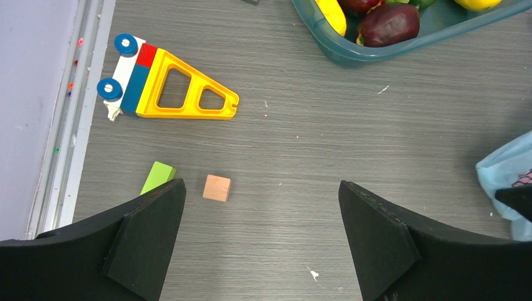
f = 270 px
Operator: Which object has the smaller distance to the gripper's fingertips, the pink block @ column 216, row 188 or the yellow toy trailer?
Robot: pink block
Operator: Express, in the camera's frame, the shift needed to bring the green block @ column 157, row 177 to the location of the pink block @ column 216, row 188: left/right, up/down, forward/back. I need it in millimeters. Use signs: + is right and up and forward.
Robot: [77, -13, -2]
